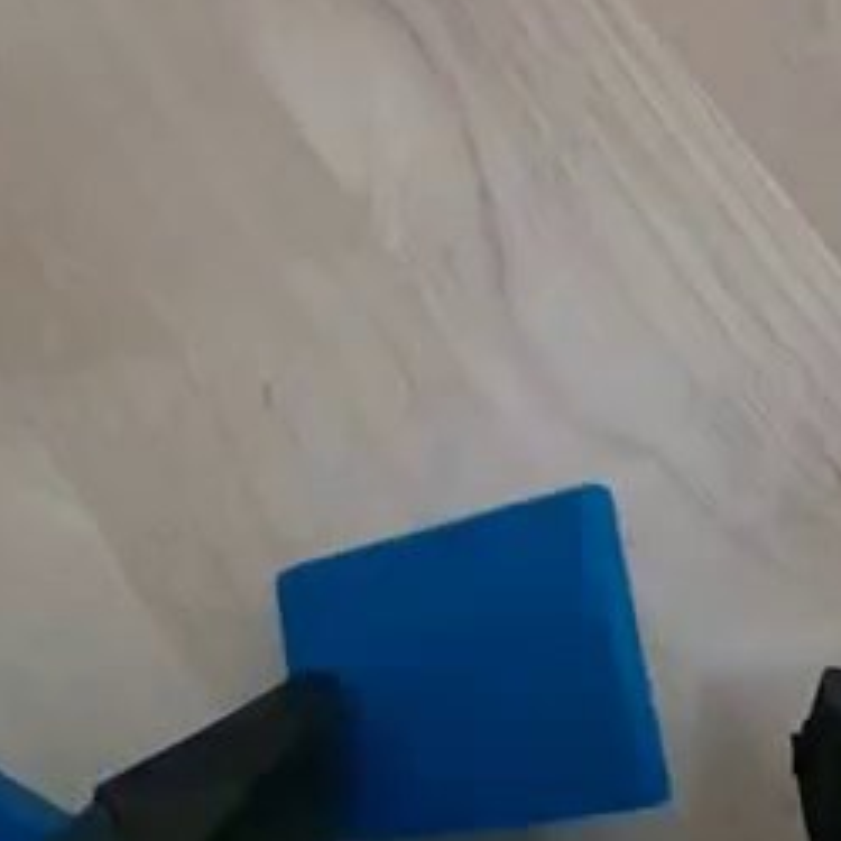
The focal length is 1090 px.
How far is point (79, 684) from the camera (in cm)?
12.3
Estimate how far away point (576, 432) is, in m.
0.132
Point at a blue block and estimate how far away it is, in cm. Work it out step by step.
Location: (469, 624)
Edges: (440, 529), (499, 826)
Span in the image = √((499 − 440)² + (826 − 529)²) = 303 px
Real span ≈ 3.0 cm
Distance = focal length × real span ÷ span in the image = 1090 × 3.0 ÷ 303 = 10.8 cm
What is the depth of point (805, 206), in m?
0.139
